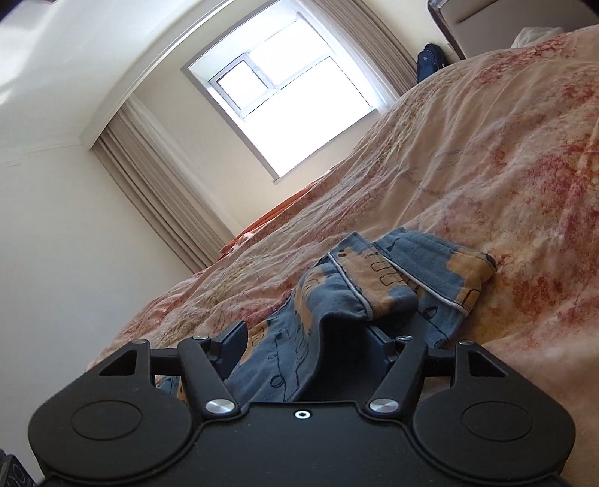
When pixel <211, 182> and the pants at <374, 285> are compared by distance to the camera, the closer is the pants at <374, 285>.
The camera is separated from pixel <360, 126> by 2.45 m.
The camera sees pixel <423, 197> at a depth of 0.24 m.
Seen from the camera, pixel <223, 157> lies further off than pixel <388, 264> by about 2.42 m.
